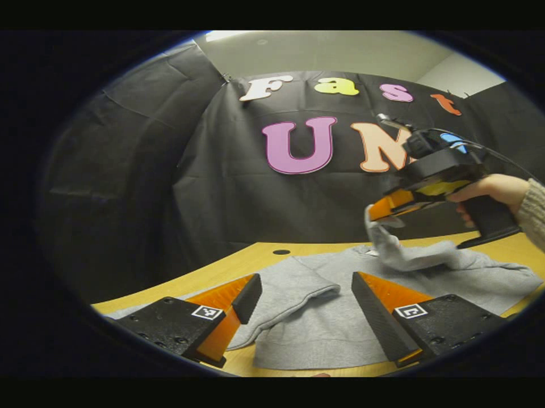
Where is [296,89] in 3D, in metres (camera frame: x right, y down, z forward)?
(0.081, -0.608, 0.689)

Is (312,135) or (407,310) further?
(312,135)

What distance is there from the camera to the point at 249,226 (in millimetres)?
688

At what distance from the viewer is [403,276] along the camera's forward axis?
215 mm

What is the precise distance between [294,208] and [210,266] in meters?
0.37

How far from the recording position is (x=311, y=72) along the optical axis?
2.287ft

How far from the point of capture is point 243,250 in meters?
0.57

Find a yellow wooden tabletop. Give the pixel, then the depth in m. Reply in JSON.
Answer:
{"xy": [263, 256], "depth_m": 0.497}

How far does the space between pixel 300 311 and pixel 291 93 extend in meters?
0.89

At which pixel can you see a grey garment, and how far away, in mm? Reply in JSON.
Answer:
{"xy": [308, 317], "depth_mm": 159}

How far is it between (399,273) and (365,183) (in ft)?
1.45

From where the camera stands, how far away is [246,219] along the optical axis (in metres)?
0.69

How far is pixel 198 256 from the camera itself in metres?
0.71

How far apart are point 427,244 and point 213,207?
2.712ft

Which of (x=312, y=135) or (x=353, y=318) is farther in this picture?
(x=312, y=135)

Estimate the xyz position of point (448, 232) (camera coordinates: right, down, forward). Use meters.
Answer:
(0.693, 0.131, 0.463)

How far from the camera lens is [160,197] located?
66.5 centimetres

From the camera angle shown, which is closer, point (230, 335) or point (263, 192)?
point (230, 335)

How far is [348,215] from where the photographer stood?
1.964 ft
